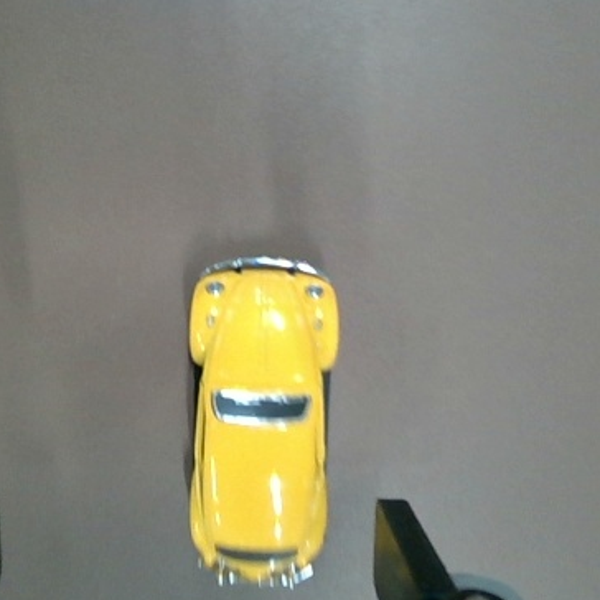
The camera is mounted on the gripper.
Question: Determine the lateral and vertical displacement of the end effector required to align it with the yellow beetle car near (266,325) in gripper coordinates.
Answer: Right 2.0 cm, then up 4.3 cm.

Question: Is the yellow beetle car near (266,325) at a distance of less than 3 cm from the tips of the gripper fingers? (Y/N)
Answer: N.

